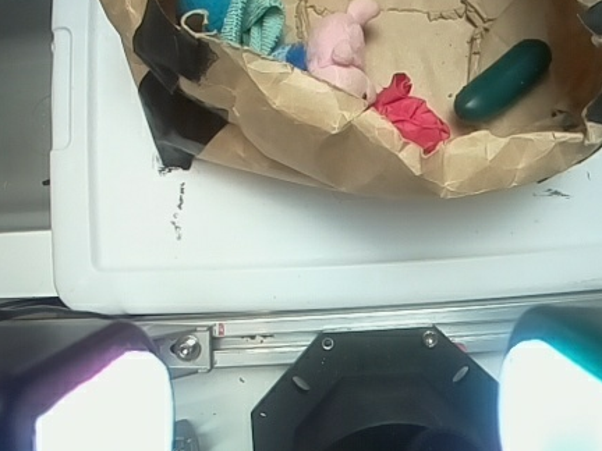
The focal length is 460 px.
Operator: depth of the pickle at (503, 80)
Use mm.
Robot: Approximately 274 millimetres.
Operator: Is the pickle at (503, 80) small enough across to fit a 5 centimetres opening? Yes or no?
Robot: yes
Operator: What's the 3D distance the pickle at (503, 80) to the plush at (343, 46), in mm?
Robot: Somewhere around 99 millimetres.
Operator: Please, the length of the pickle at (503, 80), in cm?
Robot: About 7.2 centimetres.
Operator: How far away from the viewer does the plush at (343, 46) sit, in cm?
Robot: It's roughly 26.0 centimetres from the lens.
